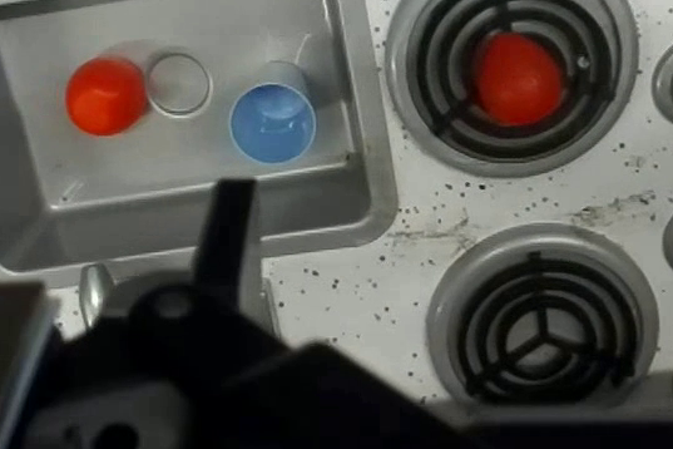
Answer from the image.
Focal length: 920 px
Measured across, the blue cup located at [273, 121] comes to 1.8 inches.
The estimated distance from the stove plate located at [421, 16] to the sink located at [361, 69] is 1.8 inches.
